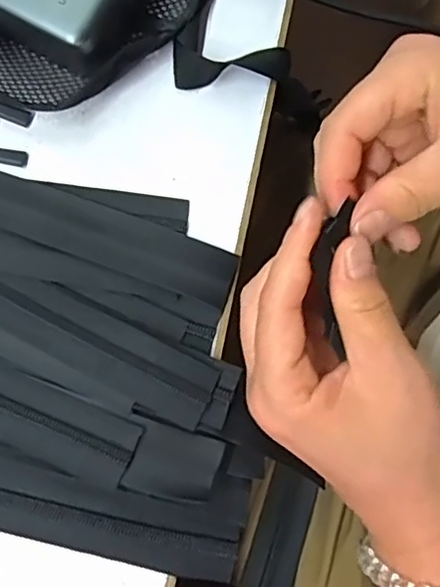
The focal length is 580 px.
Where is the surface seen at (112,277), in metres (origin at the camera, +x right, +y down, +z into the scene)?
(-0.057, -0.009, 0.303)

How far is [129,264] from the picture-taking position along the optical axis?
11.95 inches

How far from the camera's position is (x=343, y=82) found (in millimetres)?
691

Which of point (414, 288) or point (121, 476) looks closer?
point (121, 476)

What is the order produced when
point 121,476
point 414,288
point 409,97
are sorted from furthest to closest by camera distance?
point 414,288, point 121,476, point 409,97

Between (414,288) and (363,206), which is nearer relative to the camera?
(363,206)

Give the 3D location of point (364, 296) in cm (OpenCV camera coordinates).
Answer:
(5.7, 0.0, 23.9)

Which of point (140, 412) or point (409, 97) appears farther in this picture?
point (140, 412)

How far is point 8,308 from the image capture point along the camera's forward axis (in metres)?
0.290

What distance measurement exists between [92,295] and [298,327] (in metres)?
0.115

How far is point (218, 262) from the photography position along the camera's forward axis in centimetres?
30.9

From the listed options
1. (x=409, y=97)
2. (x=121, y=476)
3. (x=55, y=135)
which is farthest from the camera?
(x=55, y=135)

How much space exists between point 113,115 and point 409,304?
239 millimetres

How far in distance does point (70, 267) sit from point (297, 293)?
0.127 m

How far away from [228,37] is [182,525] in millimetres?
263

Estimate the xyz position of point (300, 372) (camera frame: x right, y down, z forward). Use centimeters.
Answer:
(3.1, 3.0, 24.2)

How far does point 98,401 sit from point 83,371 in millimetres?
16

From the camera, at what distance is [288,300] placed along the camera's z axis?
0.780ft

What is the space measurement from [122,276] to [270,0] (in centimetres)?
18.8

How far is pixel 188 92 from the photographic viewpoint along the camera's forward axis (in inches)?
12.57

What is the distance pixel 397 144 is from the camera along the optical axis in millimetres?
266

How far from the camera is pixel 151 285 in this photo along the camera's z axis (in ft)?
1.002

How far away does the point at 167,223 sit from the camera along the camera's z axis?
308mm
